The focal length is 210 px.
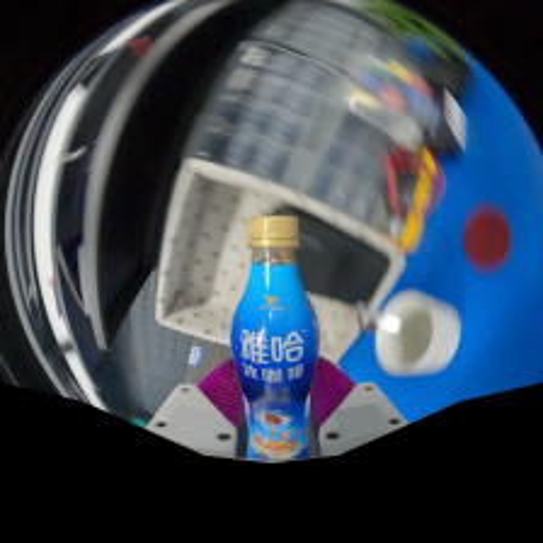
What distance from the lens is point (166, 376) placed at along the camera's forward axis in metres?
0.759

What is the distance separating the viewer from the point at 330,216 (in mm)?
261

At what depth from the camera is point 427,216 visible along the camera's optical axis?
0.884ft

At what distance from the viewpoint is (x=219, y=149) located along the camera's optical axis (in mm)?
285

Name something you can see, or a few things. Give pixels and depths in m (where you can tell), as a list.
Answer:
- blue bottle (272, 340): 0.096 m
- red disc (488, 236)
- white crate (224, 255): 0.349 m
- white cup (418, 330): 0.206 m
- blue mat (486, 304)

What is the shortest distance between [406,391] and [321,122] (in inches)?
17.45

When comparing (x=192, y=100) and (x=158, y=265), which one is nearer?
(x=192, y=100)

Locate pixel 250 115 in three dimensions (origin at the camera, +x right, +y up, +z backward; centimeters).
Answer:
(-3.5, 24.5, -26.7)

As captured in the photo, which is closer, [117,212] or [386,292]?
[117,212]

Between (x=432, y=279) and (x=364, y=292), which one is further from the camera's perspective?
(x=364, y=292)

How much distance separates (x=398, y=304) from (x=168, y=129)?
0.458m

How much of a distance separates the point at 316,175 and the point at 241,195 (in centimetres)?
13.3

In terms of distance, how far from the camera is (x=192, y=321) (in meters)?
0.328

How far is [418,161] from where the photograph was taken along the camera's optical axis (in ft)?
0.814

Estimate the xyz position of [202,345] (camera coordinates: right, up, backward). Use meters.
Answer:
(-0.143, -0.153, -0.396)

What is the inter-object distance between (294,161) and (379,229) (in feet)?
0.629

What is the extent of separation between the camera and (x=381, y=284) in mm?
332

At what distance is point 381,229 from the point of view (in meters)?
0.336
